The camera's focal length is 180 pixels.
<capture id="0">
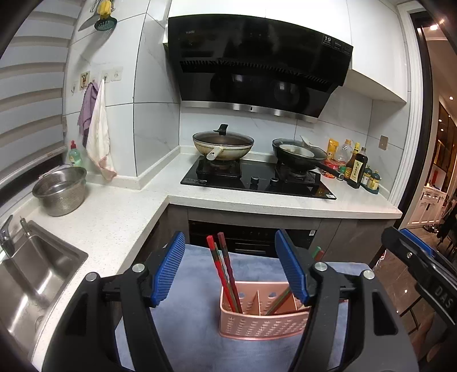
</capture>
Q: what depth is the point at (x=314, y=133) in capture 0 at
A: 1.098 metres
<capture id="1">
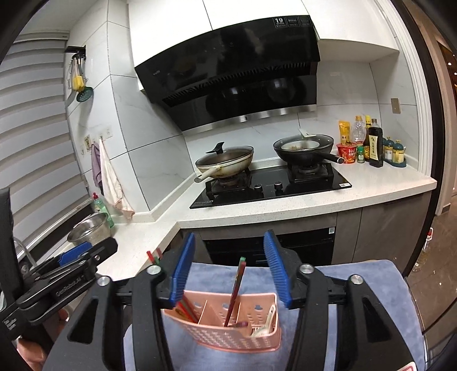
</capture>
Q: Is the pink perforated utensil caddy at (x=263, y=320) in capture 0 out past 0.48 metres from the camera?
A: no
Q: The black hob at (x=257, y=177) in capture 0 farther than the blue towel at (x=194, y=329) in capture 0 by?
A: 0.540 metres
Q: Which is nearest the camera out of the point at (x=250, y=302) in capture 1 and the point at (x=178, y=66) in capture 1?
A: the point at (x=250, y=302) in capture 1
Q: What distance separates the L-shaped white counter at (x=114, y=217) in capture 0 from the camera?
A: 0.492 metres
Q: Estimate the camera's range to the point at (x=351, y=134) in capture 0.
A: 1.069 metres
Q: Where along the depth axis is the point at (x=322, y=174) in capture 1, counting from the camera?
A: 0.790 metres
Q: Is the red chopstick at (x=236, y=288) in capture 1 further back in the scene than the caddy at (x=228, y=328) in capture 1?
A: yes
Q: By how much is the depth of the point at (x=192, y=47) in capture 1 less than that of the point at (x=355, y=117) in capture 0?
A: 0.415 metres
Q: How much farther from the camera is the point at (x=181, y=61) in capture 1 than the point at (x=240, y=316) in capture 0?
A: 0.445 metres
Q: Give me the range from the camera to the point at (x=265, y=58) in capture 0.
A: 0.648 metres
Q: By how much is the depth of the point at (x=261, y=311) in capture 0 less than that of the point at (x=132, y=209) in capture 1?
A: 0.513 metres
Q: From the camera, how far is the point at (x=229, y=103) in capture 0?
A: 0.990 metres
